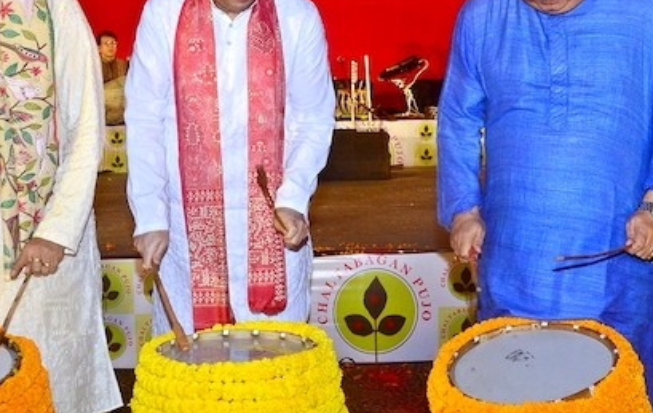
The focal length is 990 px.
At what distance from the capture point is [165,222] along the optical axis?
7.80ft

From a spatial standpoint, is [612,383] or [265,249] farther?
[265,249]

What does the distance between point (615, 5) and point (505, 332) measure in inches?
30.6

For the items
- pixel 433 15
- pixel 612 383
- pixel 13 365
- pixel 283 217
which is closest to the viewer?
pixel 612 383

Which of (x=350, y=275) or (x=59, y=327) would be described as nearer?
(x=59, y=327)

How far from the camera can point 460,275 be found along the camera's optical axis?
3.74m

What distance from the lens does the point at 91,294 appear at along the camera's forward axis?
2599 millimetres

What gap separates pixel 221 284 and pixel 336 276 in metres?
1.31

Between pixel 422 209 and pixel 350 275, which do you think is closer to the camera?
pixel 350 275

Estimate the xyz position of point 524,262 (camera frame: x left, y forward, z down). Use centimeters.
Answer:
(-44, 214, 12)

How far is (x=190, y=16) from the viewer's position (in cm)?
235

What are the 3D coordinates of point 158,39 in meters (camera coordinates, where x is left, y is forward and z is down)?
(0.38, 2.35, -0.39)

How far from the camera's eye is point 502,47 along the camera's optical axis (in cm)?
215

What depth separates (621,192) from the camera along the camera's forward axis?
2.10m

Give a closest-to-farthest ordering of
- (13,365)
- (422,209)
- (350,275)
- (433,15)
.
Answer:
(13,365), (350,275), (422,209), (433,15)

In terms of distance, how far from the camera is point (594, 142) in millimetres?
2073

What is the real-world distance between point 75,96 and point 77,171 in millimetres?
187

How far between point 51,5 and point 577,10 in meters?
1.23

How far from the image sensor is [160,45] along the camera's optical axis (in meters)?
2.35

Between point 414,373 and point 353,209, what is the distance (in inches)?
80.8

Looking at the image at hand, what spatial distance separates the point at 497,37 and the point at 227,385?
38.9 inches

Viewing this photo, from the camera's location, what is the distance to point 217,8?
237 centimetres

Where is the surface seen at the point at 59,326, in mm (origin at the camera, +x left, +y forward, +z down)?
(656, 2506, 298)
